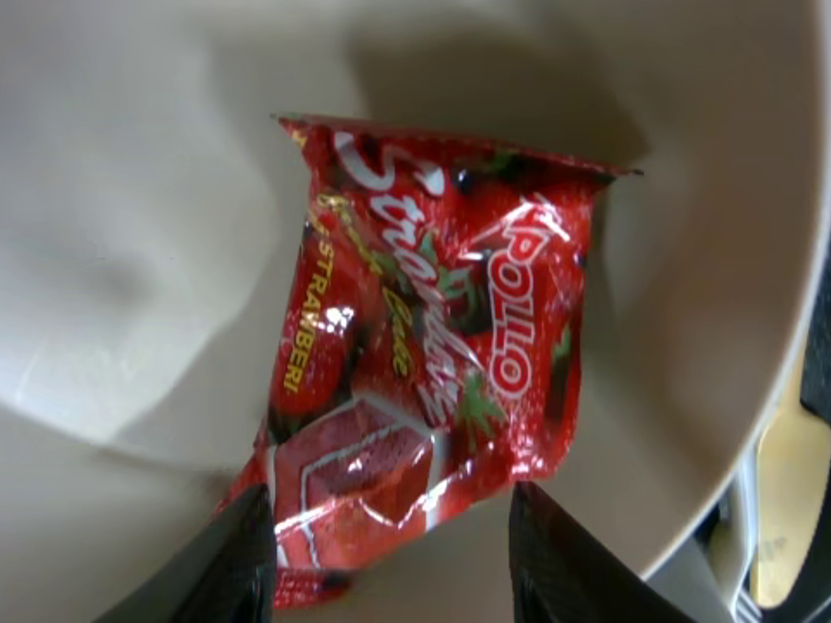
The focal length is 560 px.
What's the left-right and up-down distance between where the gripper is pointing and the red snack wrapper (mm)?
5 millimetres right, 18 millimetres up
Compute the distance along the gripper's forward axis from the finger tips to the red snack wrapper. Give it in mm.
6 millimetres
